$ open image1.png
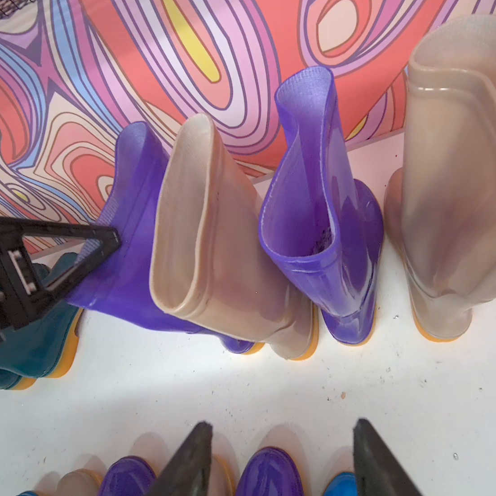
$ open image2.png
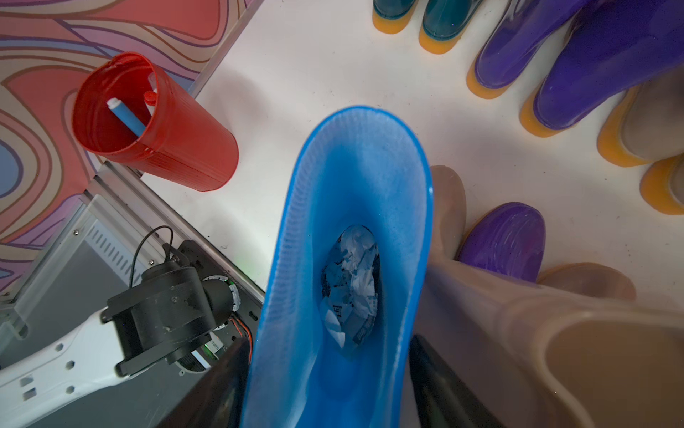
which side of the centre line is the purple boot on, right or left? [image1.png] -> Left.
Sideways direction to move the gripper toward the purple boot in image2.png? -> Right.
